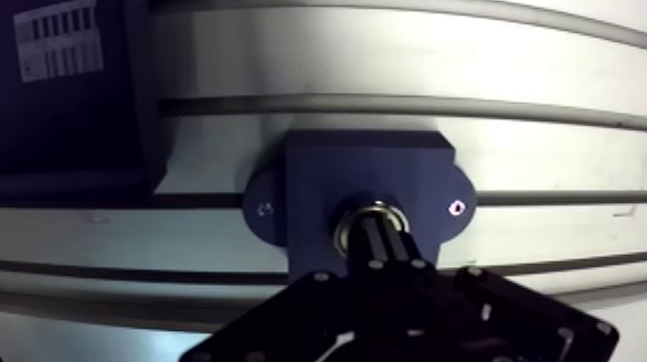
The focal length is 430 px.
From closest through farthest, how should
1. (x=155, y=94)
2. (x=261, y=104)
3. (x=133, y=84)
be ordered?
(x=133, y=84)
(x=155, y=94)
(x=261, y=104)

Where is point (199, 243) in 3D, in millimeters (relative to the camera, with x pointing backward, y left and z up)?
(-223, 68, -34)

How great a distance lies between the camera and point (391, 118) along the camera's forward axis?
7.86 inches

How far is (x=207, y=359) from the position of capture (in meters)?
0.09

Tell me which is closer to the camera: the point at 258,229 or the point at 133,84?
the point at 133,84

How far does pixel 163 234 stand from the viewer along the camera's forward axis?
0.22 metres

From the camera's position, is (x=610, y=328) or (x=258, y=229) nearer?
(x=610, y=328)

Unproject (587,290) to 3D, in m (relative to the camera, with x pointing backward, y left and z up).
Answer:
(-0.255, -0.192, -0.077)

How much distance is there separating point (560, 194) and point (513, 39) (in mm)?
100

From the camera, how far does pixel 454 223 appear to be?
21.2 cm

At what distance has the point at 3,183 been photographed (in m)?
0.17

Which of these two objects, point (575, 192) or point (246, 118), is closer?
point (246, 118)

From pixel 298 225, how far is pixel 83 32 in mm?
137

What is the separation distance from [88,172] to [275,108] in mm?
93

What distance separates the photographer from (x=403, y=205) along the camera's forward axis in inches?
7.51

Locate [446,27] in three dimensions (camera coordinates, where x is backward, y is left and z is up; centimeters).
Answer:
(-18.1, -5.7, 7.1)

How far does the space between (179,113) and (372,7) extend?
0.10 metres

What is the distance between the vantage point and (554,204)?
0.23 meters

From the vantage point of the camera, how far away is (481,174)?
0.702ft

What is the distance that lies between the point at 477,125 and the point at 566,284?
14.3cm

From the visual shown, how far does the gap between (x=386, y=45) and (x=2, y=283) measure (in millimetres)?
293

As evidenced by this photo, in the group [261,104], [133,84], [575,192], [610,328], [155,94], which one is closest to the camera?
[610,328]

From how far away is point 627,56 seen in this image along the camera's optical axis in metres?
0.19
